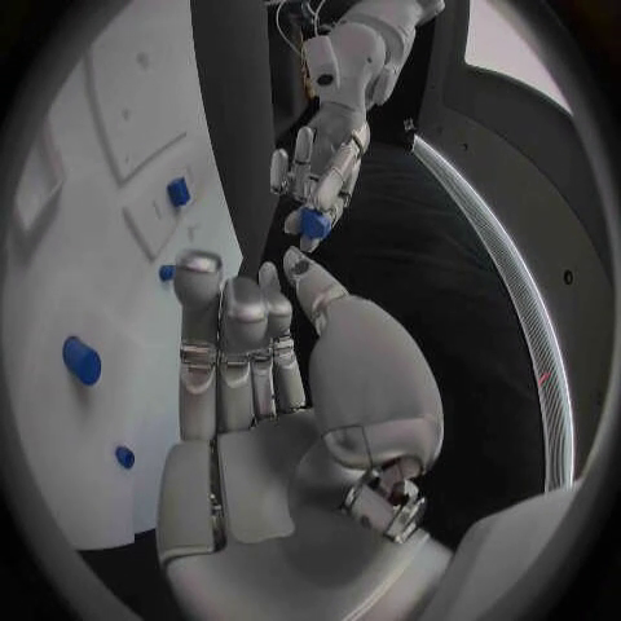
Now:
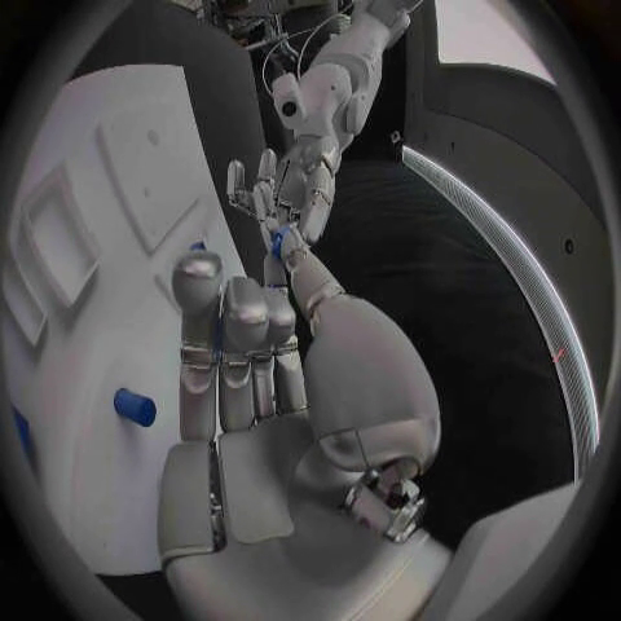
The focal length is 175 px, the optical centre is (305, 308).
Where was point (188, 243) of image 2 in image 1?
[167, 179]
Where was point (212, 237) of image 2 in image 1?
[199, 179]
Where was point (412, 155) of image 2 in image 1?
[422, 146]
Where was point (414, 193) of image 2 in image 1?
[420, 184]
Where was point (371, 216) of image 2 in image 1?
[374, 197]
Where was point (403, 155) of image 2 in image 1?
[413, 144]
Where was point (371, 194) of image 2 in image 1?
[376, 176]
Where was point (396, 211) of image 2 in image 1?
[400, 197]
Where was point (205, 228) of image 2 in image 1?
[189, 165]
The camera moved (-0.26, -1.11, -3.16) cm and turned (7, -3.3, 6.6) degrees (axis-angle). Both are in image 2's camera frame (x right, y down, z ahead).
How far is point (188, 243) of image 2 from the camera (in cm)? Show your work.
In image 1: (167, 179)
Lens distortion: too large to triangulate
Depth ≈ 18.6 cm
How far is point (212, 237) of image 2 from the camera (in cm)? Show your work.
In image 1: (199, 179)
Lens distortion: too large to triangulate
Depth ≈ 24.7 cm
